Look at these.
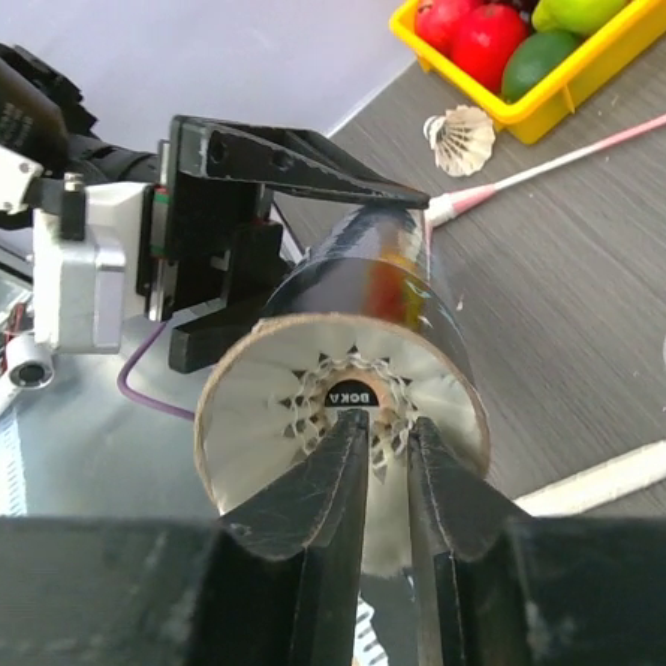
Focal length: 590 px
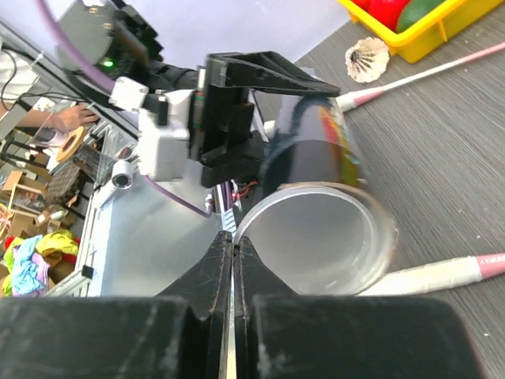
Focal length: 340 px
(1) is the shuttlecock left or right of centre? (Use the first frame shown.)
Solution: right
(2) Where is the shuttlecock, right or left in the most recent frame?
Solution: right
